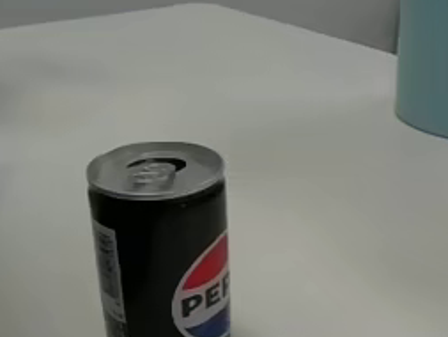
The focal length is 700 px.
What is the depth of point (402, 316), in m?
0.350
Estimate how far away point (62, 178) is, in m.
0.507
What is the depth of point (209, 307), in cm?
27.1
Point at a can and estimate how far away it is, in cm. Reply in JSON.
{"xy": [160, 229], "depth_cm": 24.5}
